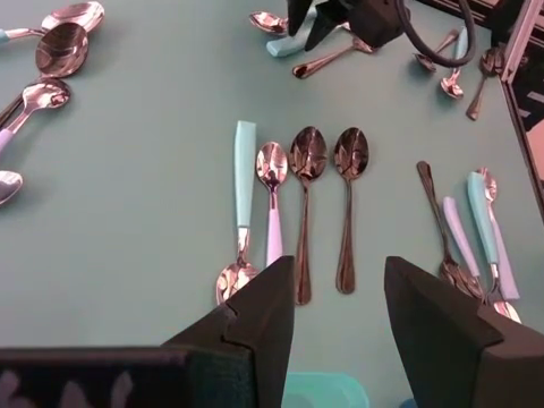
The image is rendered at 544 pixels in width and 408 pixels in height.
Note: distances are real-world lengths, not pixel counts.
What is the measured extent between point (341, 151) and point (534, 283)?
25.3 cm

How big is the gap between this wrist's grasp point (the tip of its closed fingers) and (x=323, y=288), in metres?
0.21

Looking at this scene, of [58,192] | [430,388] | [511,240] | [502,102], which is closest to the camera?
[430,388]

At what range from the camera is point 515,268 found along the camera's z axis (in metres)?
0.37

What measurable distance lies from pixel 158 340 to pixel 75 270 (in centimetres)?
7.7

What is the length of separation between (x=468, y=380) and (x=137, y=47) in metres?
0.41

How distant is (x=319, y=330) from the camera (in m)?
0.29

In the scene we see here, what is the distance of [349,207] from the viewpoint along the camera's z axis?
0.35m

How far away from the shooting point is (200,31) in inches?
16.21

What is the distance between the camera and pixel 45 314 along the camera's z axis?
0.834 feet

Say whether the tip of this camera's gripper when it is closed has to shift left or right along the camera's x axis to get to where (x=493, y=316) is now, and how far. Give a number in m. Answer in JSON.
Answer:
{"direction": "right", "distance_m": 0.021}

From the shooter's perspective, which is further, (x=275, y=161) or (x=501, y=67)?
(x=501, y=67)

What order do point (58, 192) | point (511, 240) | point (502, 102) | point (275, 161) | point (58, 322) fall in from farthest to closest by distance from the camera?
point (502, 102) → point (511, 240) → point (275, 161) → point (58, 192) → point (58, 322)

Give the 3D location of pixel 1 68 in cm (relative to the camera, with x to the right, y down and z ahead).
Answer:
(-22.5, -11.4, 33.0)

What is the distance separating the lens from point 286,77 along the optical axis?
0.41 meters

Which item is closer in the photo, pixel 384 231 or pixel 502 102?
pixel 384 231

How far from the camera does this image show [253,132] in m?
0.35

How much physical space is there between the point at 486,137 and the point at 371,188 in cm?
21.6

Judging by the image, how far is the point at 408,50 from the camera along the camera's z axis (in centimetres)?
50.2

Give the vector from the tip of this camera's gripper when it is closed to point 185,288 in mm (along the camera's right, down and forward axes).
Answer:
(-85, 43, 175)

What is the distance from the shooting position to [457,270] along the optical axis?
34.0cm

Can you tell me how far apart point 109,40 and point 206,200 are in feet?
0.64

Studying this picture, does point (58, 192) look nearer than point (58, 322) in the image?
No

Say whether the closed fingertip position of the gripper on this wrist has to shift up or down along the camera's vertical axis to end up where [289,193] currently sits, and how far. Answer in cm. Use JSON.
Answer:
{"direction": "up", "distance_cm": 3.0}

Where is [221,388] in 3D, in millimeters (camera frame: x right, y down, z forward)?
(-6, 22, 45)

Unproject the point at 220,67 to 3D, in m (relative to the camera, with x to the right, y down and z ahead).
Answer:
(-0.053, -0.144, 0.395)

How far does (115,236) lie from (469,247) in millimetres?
335
